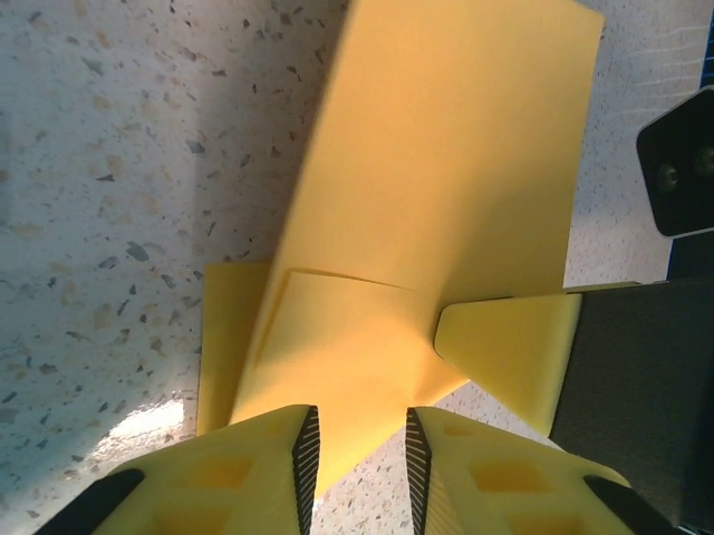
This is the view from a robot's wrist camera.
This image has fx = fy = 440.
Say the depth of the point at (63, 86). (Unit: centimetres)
7.8 cm
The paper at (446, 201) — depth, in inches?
4.7 in
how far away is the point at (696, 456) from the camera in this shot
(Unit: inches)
3.2 in
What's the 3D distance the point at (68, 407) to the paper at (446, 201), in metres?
0.101 m
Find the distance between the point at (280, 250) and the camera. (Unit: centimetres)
10.0 cm
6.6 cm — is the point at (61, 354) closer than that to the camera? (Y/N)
N
